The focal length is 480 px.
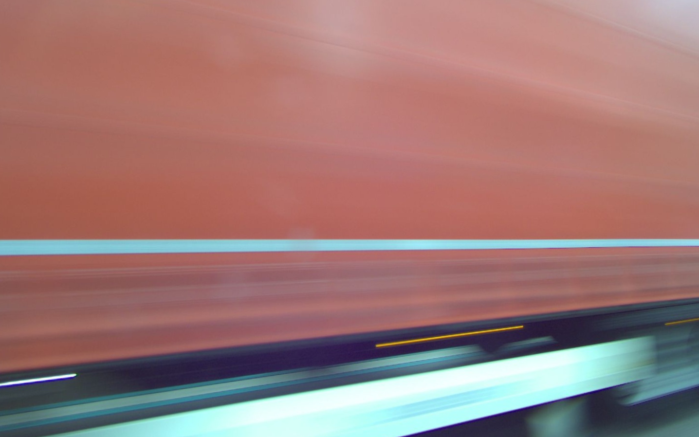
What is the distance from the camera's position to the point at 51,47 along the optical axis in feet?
5.97

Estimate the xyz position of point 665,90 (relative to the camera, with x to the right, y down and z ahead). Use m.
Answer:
(2.47, -0.96, 3.62)

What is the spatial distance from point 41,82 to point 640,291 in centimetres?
371

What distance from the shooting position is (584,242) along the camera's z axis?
3.05 meters

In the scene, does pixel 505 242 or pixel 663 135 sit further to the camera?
pixel 663 135

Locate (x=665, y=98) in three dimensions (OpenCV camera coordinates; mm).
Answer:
(2487, -911, 3650)

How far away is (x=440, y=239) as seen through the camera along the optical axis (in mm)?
2523

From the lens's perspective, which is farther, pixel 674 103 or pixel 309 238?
pixel 674 103

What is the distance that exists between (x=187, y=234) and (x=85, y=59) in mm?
736

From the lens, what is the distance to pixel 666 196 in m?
3.58

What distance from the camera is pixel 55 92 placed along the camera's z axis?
1840 millimetres

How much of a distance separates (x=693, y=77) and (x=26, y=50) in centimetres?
451

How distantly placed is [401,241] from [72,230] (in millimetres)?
1395

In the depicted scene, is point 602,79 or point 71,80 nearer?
point 71,80

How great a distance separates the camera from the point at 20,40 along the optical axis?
1.78 metres

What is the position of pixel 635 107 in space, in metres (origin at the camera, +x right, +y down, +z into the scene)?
(2.10, -0.78, 3.41)

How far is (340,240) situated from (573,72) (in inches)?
81.5

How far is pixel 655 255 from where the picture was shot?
11.2 feet

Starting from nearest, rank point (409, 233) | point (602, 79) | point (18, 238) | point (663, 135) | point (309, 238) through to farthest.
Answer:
point (18, 238)
point (309, 238)
point (409, 233)
point (602, 79)
point (663, 135)

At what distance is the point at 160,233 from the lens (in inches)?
74.5

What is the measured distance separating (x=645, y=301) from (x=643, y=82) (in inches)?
62.3

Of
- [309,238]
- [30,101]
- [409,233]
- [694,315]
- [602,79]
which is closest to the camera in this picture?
[30,101]

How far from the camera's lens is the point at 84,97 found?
73.6 inches
